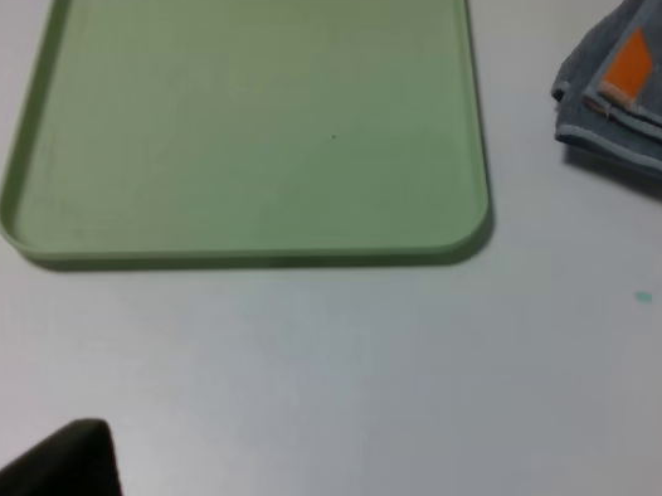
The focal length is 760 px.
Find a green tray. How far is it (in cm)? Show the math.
Pixel: (218, 116)
Opposite edges: (22, 119), (477, 114)
Size in the image = sqrt((477 - 22)^2 + (119 - 114)^2) = 455 px
Actual size: about 26.1 cm
Depth = focal length * actual size / size in the image = 760 * 26.1 / 455 = 43.6 cm
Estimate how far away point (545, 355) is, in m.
0.380
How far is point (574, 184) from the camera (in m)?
0.436
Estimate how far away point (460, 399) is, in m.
0.367
